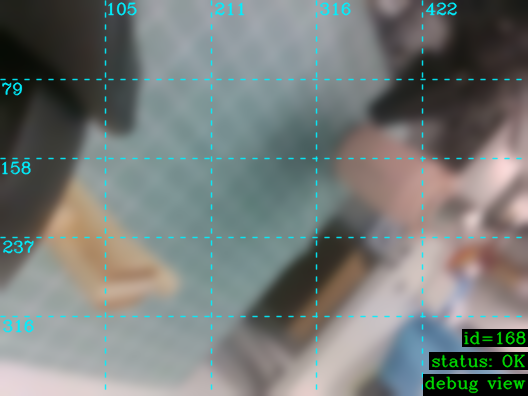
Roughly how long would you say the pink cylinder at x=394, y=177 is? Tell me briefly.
Judging from the image, the pink cylinder at x=394, y=177 is about 18.2 cm long.
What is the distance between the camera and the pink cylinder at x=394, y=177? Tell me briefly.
The depth of the pink cylinder at x=394, y=177 is 75.1 cm.
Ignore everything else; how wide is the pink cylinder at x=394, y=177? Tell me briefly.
The span of the pink cylinder at x=394, y=177 from edge to edge is 11.0 cm.
